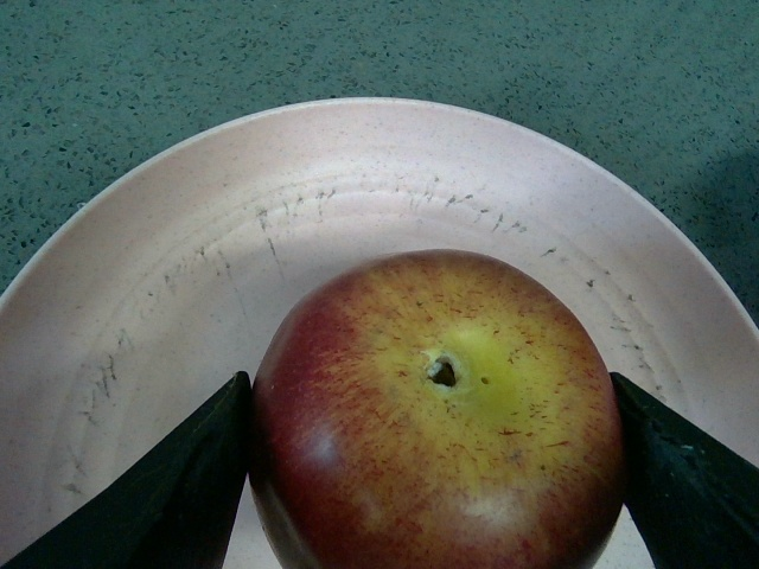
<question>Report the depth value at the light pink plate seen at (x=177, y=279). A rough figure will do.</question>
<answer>15 centimetres</answer>
